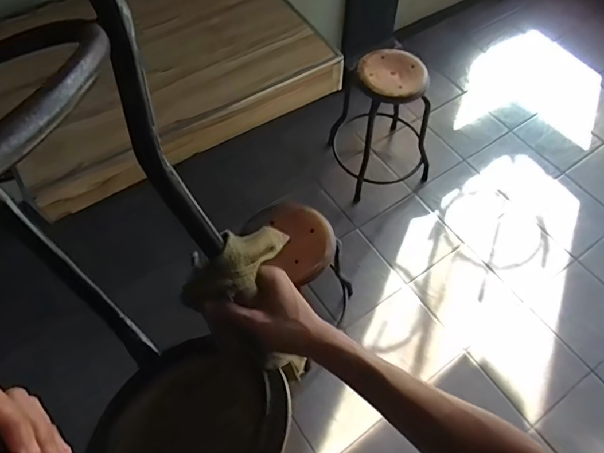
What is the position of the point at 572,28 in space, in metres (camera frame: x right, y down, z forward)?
(1.461, -1.067, 2.386)

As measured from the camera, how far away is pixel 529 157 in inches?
72.78

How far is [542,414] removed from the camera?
1.378m

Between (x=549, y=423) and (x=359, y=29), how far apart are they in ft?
5.059

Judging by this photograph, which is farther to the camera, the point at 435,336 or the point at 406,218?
the point at 406,218

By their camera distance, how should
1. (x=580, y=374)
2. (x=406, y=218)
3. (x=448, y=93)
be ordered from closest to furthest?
1. (x=580, y=374)
2. (x=406, y=218)
3. (x=448, y=93)

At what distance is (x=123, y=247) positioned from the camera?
43.68 inches

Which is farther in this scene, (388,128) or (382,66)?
(388,128)

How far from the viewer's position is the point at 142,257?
112.8 centimetres

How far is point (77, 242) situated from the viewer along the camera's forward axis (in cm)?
106.6

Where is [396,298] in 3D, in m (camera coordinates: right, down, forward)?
(0.332, 0.251, 1.601)

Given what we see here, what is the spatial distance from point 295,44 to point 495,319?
1.094m

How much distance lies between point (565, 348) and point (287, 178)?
112.4 centimetres

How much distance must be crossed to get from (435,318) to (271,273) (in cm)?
119.6

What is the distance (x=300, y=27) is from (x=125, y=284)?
2.571ft

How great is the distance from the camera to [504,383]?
4.693 ft

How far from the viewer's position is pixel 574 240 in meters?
1.688

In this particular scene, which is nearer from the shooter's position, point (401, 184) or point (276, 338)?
point (276, 338)

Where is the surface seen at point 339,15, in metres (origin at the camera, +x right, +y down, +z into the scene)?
(0.147, -0.813, 1.748)

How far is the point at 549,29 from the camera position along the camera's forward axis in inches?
94.07

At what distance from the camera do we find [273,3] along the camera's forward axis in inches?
49.13

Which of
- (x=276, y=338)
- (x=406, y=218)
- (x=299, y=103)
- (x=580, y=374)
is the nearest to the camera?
(x=276, y=338)

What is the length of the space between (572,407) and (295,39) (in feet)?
4.460
